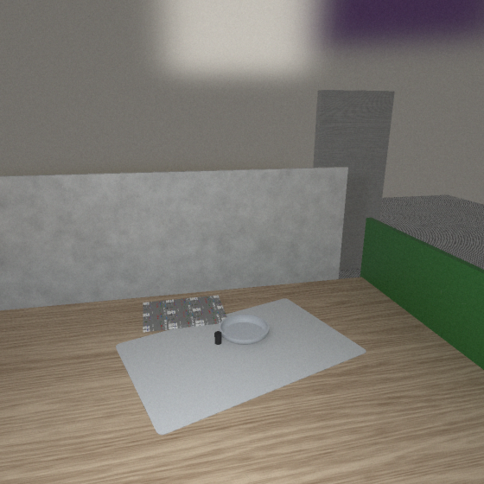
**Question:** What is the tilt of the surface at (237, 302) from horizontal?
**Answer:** 0 deg

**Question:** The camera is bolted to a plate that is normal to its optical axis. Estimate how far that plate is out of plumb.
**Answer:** 18 deg

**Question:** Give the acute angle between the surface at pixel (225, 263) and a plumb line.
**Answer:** 0 deg

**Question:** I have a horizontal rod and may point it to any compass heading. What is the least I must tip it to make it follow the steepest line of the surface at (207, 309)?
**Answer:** 0 deg

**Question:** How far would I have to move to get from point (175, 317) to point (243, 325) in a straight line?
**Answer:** 18.9cm

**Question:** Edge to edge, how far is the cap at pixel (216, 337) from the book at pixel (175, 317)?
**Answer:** 8.4cm

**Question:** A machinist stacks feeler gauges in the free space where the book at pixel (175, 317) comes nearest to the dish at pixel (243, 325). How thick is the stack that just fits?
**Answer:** 0.7cm

